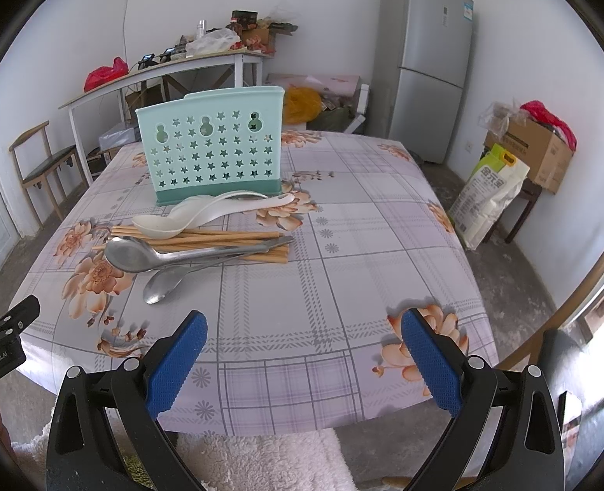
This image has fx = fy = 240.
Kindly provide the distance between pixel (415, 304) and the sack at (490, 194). Straight line: 100.2 cm.
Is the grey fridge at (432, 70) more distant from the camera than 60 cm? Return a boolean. true
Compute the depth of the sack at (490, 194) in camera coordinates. 82.0 cm, roughly.
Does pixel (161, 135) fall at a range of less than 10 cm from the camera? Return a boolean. false
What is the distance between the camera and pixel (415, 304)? It's 20.4 cm away.
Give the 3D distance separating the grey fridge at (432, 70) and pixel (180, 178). Straight line: 180.7 cm.
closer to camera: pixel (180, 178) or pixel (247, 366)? The nearer one is pixel (247, 366).
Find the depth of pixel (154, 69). Roughly 67.4 cm from the viewpoint.
